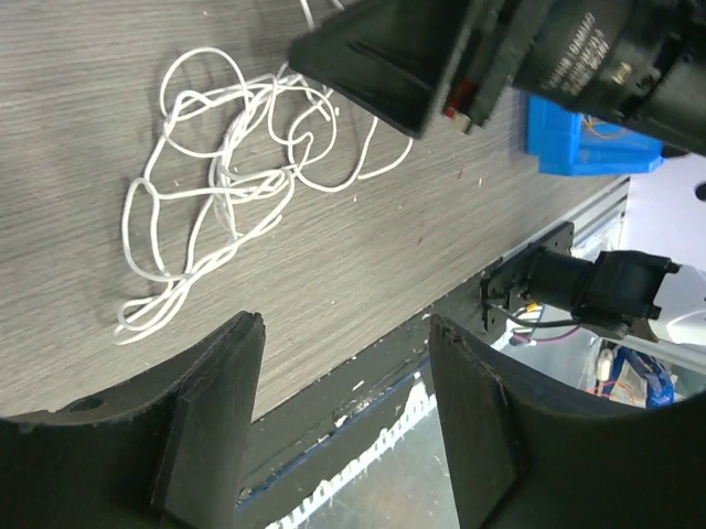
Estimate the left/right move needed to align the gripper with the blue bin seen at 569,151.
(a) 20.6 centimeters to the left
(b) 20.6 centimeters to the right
b
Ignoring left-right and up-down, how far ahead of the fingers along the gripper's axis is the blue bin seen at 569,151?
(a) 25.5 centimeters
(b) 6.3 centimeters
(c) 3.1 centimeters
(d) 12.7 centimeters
a
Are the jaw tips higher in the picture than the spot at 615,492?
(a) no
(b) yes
b
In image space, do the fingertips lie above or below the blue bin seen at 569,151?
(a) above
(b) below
b
